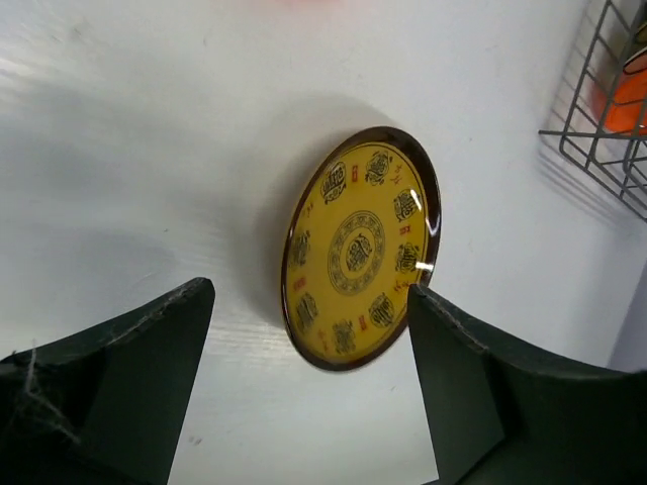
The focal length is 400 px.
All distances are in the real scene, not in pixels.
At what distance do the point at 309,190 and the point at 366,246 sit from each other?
0.206 ft

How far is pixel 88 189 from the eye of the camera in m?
0.169

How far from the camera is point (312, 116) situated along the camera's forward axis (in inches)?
8.79

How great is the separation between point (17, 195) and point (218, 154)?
0.279 ft

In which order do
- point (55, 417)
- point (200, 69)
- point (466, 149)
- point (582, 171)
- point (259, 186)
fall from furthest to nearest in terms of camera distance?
1. point (582, 171)
2. point (466, 149)
3. point (259, 186)
4. point (200, 69)
5. point (55, 417)

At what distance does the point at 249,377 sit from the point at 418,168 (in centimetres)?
17.3

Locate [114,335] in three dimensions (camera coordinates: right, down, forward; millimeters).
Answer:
(-48, 21, 90)

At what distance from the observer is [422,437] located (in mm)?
373

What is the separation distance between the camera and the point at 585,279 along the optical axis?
51.0 centimetres

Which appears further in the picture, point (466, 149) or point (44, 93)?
point (466, 149)

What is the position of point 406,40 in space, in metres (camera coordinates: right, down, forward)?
(0.053, -0.130, 0.249)

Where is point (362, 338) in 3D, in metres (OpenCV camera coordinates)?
(0.027, 0.064, 0.273)

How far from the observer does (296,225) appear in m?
0.225

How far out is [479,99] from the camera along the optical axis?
303 mm

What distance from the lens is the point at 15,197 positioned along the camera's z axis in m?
0.156

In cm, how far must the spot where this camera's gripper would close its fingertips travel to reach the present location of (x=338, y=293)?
11.4

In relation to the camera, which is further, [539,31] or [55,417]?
[539,31]

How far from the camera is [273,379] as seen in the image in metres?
0.252

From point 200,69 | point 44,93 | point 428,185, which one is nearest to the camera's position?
point 44,93

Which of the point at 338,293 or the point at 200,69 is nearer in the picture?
the point at 200,69

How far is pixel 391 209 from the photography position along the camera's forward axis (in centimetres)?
27.1

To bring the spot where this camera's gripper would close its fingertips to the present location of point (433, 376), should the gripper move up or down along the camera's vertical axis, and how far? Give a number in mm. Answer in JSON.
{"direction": "down", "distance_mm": 20}

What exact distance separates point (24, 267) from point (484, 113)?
1.026 feet

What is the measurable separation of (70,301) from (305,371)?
149 millimetres

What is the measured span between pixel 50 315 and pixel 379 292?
0.193 meters

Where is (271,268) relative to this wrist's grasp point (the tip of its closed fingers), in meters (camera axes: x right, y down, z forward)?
(-0.024, -0.004, 0.082)

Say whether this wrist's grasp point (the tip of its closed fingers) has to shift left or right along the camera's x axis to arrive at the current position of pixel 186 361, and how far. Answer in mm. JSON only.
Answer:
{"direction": "left", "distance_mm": 38}
